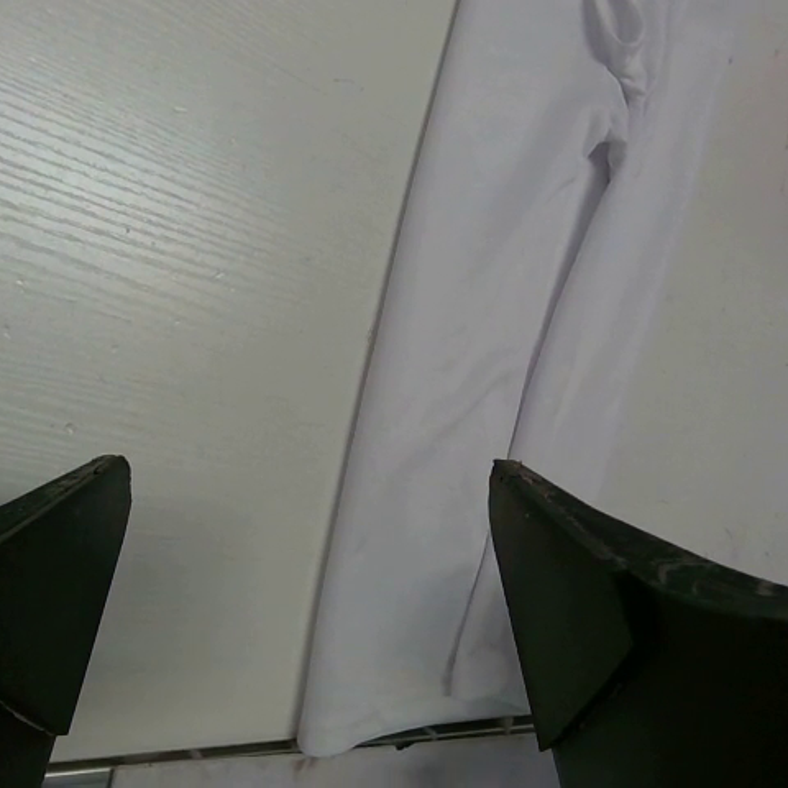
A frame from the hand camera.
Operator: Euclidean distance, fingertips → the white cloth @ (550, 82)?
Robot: roughly 12.4 in
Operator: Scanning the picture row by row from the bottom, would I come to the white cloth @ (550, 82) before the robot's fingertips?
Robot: no
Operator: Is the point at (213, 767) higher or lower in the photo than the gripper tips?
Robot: lower
